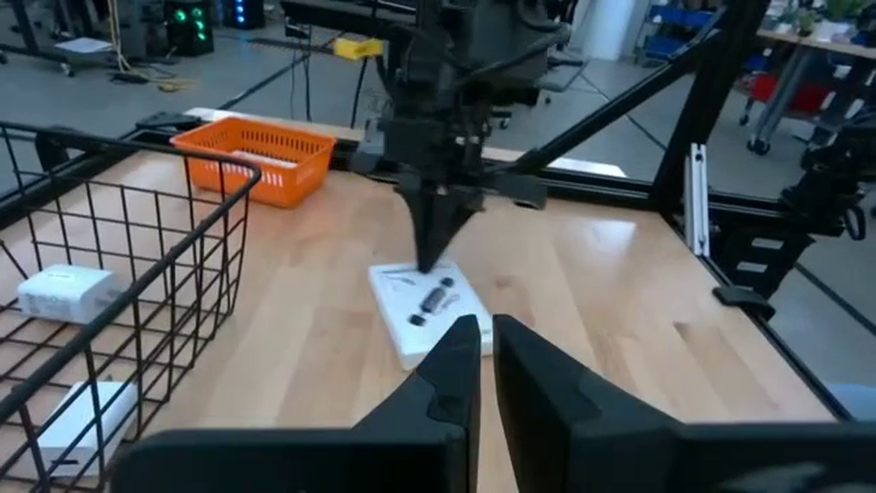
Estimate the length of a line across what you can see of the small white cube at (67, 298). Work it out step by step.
True span ≈ 4.1 cm
Opposite edges: (64, 321), (72, 266)
Span in pixels = √((72 − 64)² + (321 − 266)²) = 56 px
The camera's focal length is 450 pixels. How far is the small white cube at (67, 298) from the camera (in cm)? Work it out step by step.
Depth = focal length × true span ÷ span in pixels = 450 × 4.1 ÷ 56 = 32.9 cm
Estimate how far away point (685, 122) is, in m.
0.567
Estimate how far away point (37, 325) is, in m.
0.307
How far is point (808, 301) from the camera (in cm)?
206.3
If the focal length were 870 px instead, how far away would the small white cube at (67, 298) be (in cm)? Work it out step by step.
Depth = focal length × true span ÷ span in pixels = 870 × 4.1 ÷ 56 = 63.7 cm
